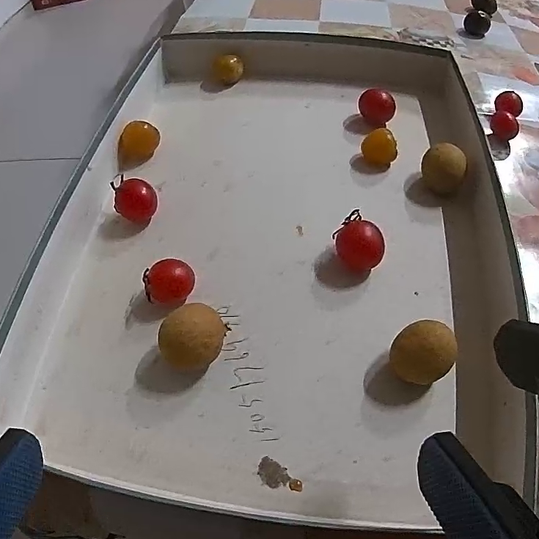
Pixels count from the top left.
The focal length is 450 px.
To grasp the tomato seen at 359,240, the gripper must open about 2.3 cm.
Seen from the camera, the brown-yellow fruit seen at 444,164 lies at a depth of 20.7 cm.
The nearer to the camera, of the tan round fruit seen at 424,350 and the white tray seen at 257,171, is the tan round fruit.
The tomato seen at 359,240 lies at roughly 18.9 cm from the camera.
